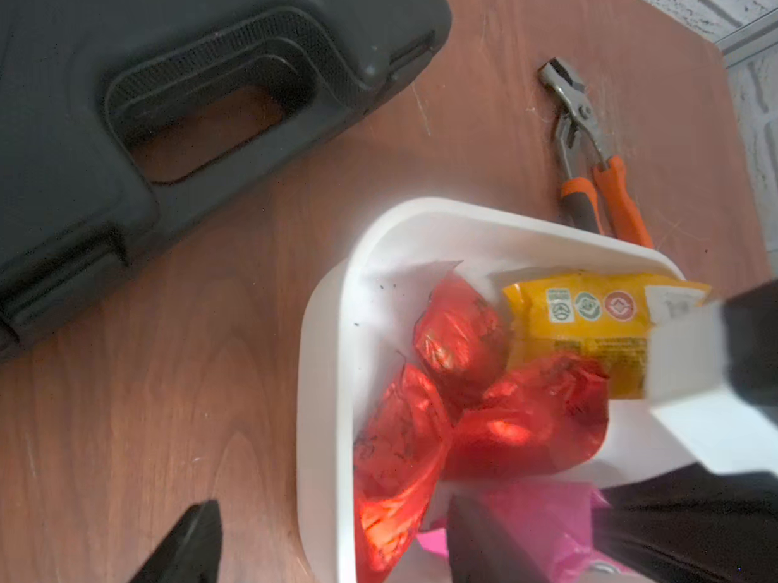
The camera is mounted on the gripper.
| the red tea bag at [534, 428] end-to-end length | 7.2 centimeters |
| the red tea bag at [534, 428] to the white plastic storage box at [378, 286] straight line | 9.4 centimeters |
